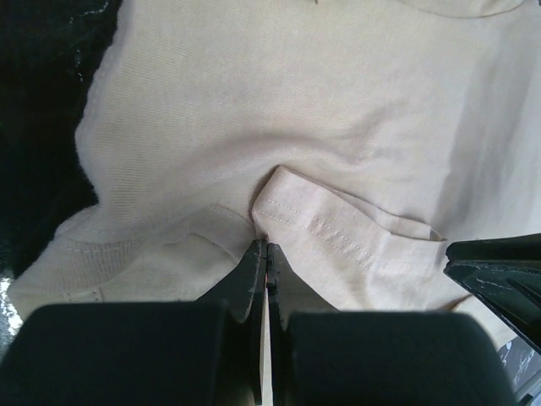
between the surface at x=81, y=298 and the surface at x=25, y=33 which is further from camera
the surface at x=81, y=298
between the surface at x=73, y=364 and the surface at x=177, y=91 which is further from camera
the surface at x=177, y=91
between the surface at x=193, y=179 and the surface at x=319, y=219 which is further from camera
the surface at x=319, y=219
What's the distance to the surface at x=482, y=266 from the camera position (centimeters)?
21.2 cm
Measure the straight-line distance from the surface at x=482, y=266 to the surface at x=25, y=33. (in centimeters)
25.2 cm
